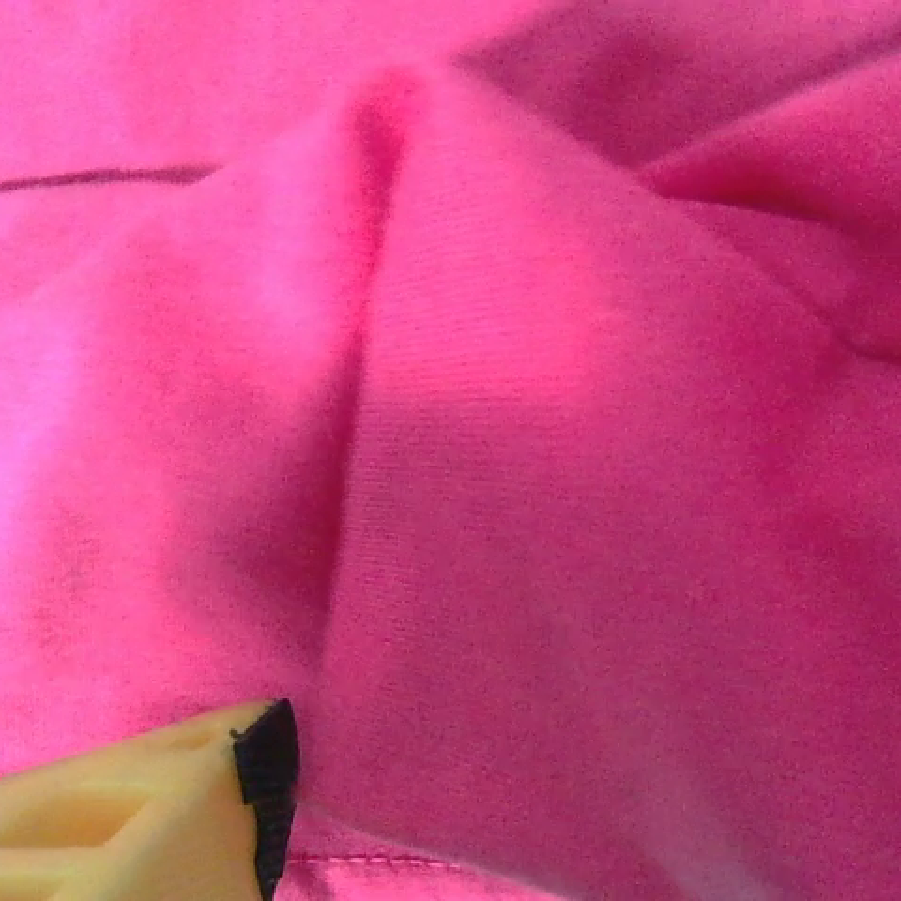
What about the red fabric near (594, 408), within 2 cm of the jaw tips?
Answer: No
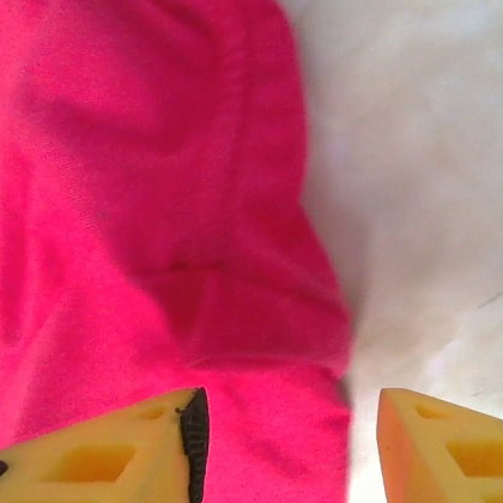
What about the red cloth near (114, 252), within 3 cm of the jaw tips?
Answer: No
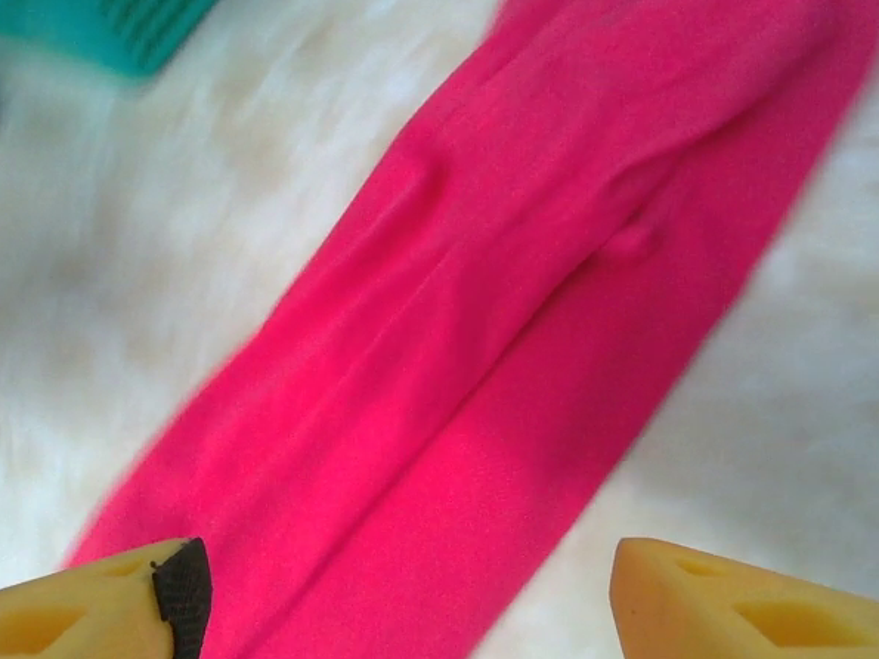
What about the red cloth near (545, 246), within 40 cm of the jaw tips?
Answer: Yes
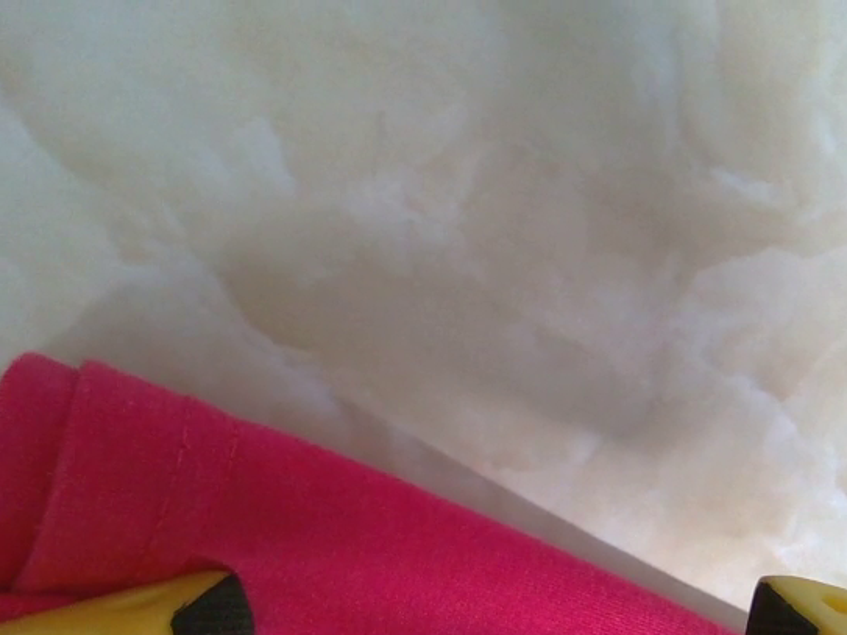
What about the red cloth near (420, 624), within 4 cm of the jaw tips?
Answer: Yes
